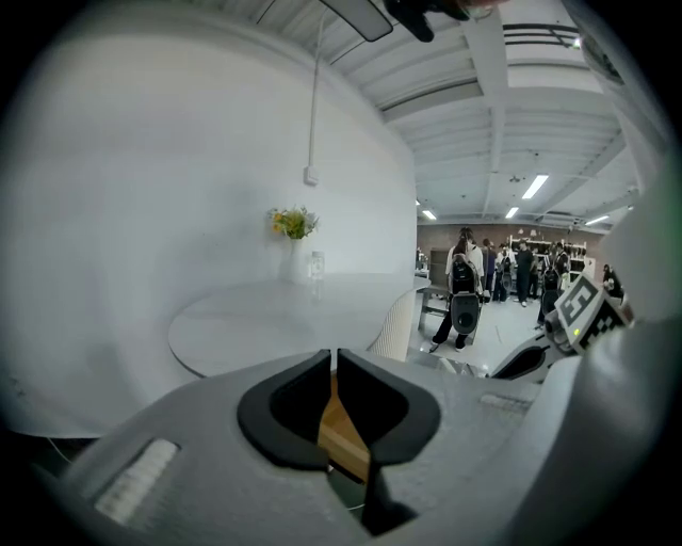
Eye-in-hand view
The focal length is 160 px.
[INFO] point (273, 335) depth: 0.28 metres
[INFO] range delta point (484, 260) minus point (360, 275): 0.89 metres
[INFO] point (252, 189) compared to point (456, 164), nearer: point (252, 189)
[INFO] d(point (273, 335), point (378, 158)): 1.75 metres
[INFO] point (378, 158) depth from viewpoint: 1.39 metres
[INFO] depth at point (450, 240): 5.55 metres
